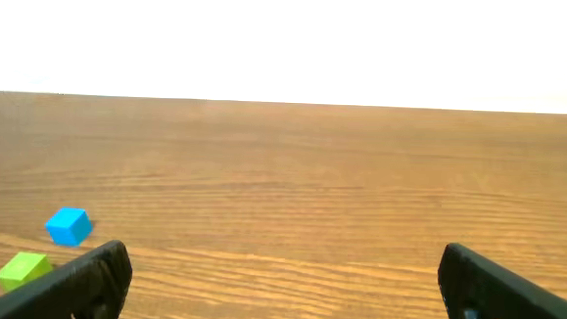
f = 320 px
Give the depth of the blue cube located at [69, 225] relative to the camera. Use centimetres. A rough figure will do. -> ~32 centimetres
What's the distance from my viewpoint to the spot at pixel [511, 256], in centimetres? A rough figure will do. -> ~31 centimetres
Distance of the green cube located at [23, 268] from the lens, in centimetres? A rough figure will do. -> ~27 centimetres
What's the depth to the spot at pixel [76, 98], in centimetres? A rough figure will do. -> ~66 centimetres
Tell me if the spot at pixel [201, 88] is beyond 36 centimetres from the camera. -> yes
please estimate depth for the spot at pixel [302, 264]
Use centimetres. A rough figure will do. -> ~31 centimetres
